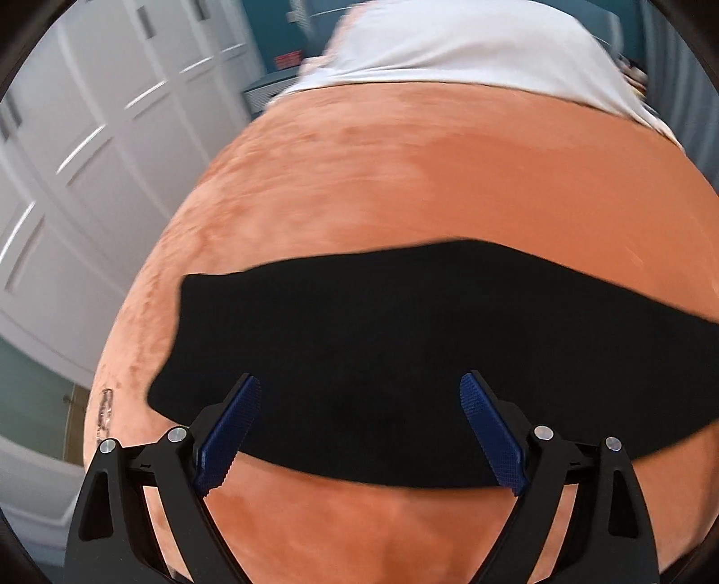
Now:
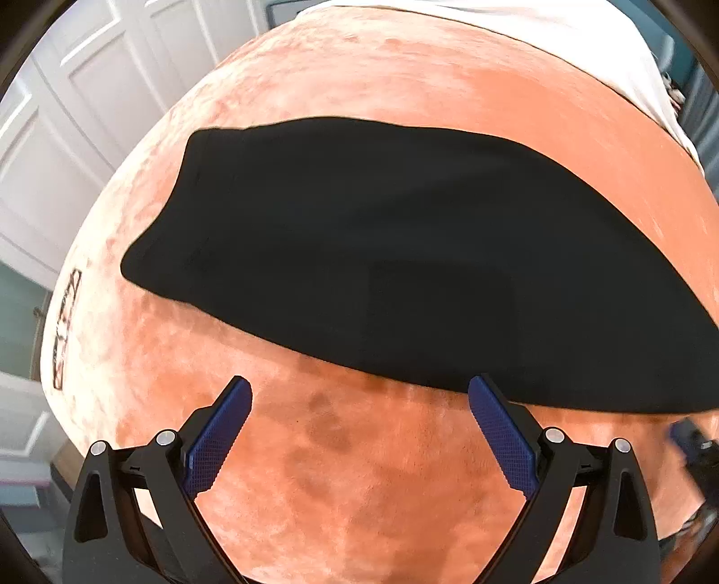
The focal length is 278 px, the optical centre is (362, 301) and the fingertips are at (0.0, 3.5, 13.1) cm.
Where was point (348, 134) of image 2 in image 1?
[311, 268]
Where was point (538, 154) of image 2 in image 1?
[489, 243]
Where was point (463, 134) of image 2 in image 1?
[413, 249]
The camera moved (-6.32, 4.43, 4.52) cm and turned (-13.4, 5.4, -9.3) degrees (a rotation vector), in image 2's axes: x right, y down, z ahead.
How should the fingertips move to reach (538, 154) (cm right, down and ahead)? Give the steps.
Match in image 1: (489, 243)
Lens distortion: too large to triangulate
Depth ≈ 19.4 cm
Right of the camera ≈ 16.4 cm
Down from the camera ≈ -13.8 cm
Offset = (right, down, depth) - fingertips = (16.4, -13.8, 19.4) - (0.0, 3.5, 13.1) = (16.4, -17.3, 6.3) cm
Between the fingers? no
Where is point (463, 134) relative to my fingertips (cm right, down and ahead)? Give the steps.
Match in image 1: (413, 249)
Lens distortion: too large to triangulate
Depth ≈ 19.3 cm
Right of the camera ≈ 8.5 cm
Down from the camera ≈ -14.2 cm
Offset = (right, down, depth) - fingertips = (8.5, -14.2, 19.3) - (0.0, 3.5, 13.1) = (8.5, -17.7, 6.2) cm
Between the fingers? no
